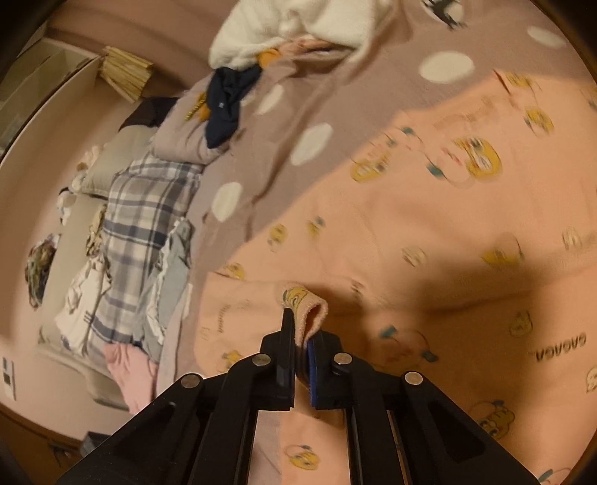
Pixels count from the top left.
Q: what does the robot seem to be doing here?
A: It looks like it's handling or folding laid-out clothing.
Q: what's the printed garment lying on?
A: It's lying on a brownish fabric with white dots.
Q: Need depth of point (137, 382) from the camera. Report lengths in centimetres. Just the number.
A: 35.6
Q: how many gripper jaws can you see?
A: There are two gripper jaws in view.
